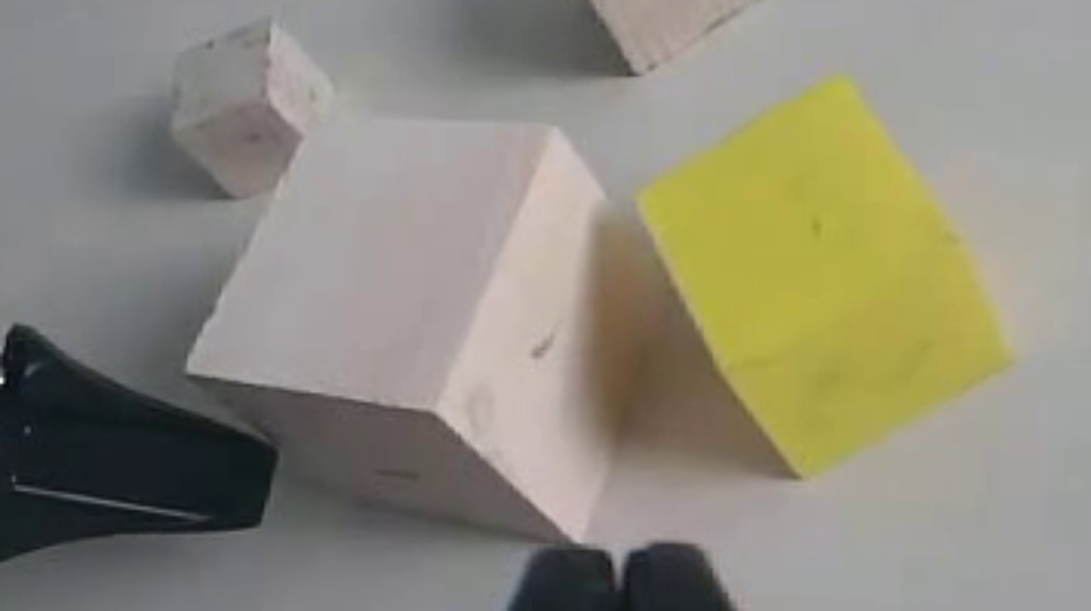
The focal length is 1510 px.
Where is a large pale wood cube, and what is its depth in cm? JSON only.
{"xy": [437, 314], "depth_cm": 35.4}
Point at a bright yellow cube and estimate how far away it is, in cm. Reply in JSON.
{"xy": [822, 265], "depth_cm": 34.2}
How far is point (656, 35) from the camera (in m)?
0.48
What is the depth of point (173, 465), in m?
0.39
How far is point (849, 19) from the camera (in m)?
0.46
